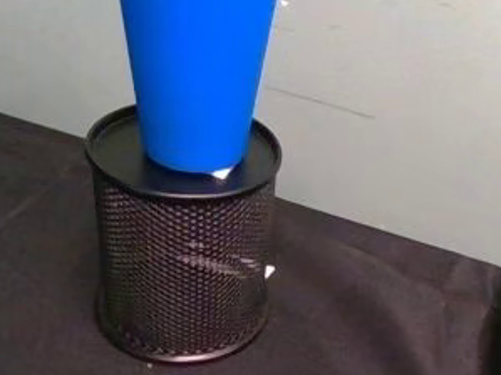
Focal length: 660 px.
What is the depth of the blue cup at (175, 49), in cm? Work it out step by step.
Physical span ≈ 5.1 cm
Opposite edges: (127, 40), (261, 66)
Span in pixels = √((261 − 127)² + (66 − 40)²) = 136 px
Depth = focal length × physical span / span in pixels = 660 × 5.1 / 136 = 24.7 cm
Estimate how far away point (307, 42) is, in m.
0.663
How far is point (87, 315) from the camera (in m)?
0.337
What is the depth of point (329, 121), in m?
0.706
